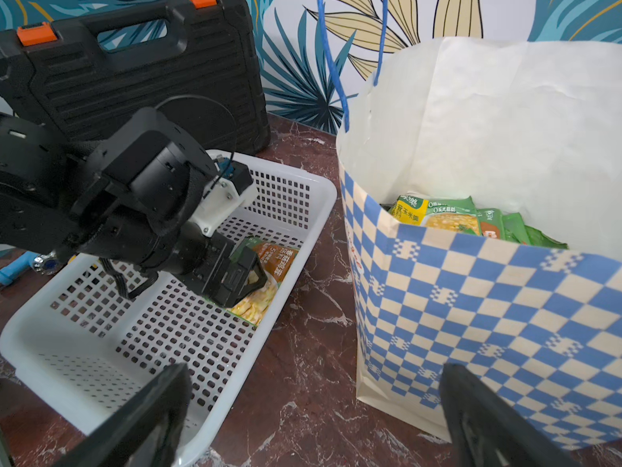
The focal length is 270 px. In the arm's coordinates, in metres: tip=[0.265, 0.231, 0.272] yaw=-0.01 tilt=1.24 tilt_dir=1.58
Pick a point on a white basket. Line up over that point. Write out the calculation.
White basket: pixel (85, 343)
Where the gripper would land: (323, 462)
Error right in the picture ≈ -0.298 m
Error up in the picture ≈ 0.103 m
Picture right, in the arm's axes = (cos(yaw), sin(yaw)) = (cos(-0.01), sin(-0.01)) = (1.000, -0.010)
Picture up, in the arm's axes = (-sin(yaw), cos(yaw)) = (0.010, 1.000)
Move = error right × picture right + error up × picture up = -0.298 × (1.000, -0.010) + 0.103 × (0.010, 1.000) = (-0.297, 0.106) m
Target = tip + move = (0.265, 0.231) + (-0.297, 0.106) = (-0.032, 0.337) m
Length of the move = √((-0.297)² + 0.106²) = 0.315 m
Lined up already (within 0.02 m)? 0.315 ≥ 0.02, so no
